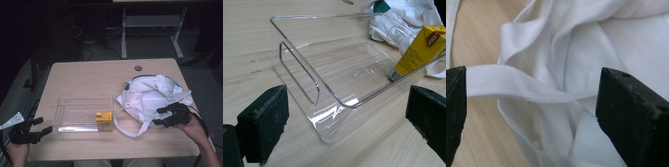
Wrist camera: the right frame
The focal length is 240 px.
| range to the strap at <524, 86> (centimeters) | 14.4 |
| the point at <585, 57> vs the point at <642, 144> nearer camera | point at <642, 144> |
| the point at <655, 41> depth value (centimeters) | 21.5 |
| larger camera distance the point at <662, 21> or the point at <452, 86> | point at <662, 21> |
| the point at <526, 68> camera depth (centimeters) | 15.9 |
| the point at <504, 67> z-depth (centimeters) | 14.9 |
